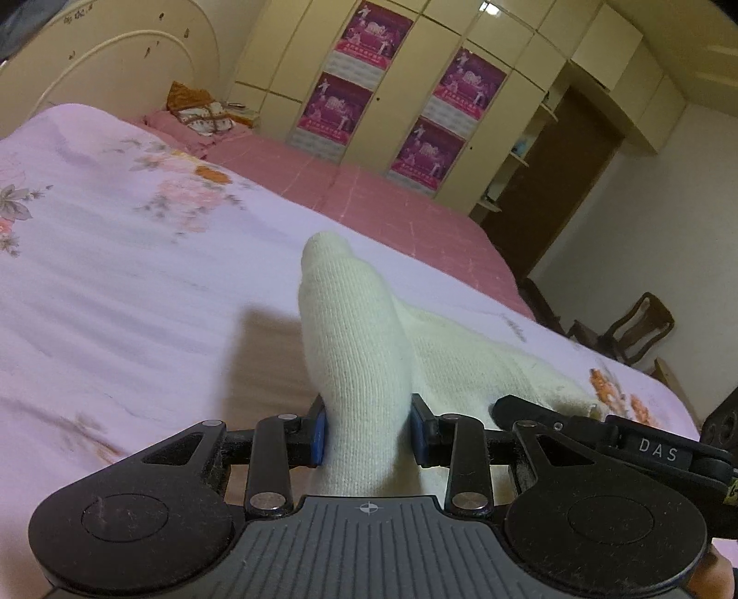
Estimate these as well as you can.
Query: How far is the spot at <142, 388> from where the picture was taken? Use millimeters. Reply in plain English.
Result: The distance from the camera to the spot at <142, 388> is 185 mm.
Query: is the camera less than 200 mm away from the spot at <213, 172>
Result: no
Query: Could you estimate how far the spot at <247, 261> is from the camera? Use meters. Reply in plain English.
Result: The distance between the lens and the spot at <247, 261> is 0.318 m.
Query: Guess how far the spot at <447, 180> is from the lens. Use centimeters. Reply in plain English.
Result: The estimated depth of the spot at <447, 180> from the camera is 230.1 cm.
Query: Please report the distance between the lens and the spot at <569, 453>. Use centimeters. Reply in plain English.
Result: The depth of the spot at <569, 453> is 7.6 cm.
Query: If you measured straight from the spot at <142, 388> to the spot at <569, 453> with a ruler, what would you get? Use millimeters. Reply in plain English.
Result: The direct distance between the spot at <142, 388> and the spot at <569, 453> works out to 228 mm.
